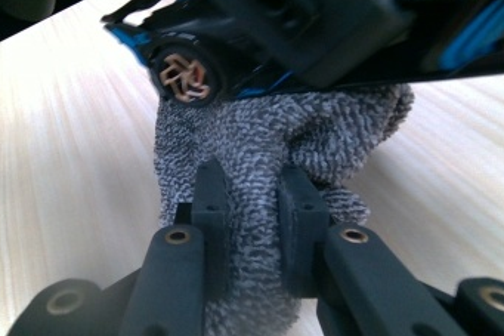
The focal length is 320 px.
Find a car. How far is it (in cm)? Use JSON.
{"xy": [232, 45], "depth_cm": 8.8}
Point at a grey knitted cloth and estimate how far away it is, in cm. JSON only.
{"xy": [317, 130], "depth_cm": 9.2}
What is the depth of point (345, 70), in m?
0.076
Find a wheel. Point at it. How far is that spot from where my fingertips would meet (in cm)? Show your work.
Where the fingertips would meet: at (243, 185), depth ~ 11.2 cm
Wheel: at (185, 74), depth ~ 9.8 cm
Ahead = object depth - fingertip depth = 9.8 - 11.2 = -1.4 cm
Right of the fingertips ~ -1.9 cm
Down from the fingertips ~ -3.5 cm
Straight-line distance = sqrt(ahead**2 + right**2 + down**2) = sqrt((-1.4)**2 + (-1.9)**2 + (-3.5)**2) = 4.2 cm
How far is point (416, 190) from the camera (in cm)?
15.8
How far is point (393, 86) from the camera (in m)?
0.086
